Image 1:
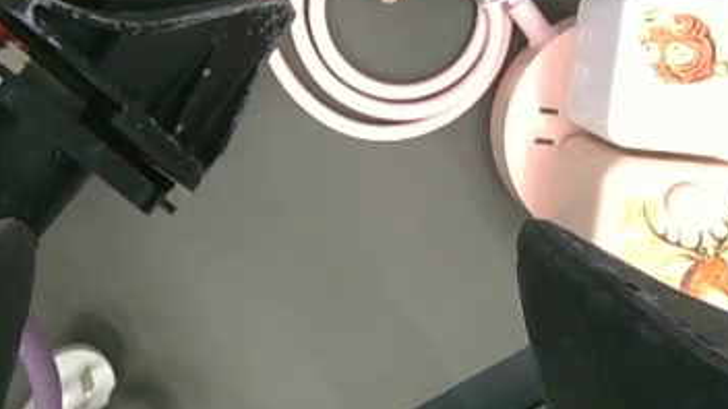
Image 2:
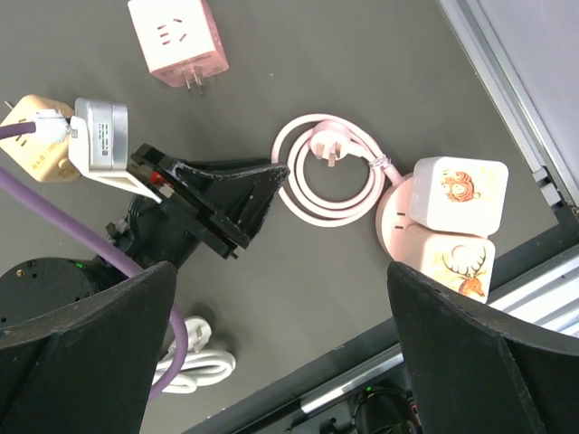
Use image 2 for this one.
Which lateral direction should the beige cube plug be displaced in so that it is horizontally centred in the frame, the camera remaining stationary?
left

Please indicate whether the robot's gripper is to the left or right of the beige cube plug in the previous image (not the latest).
left

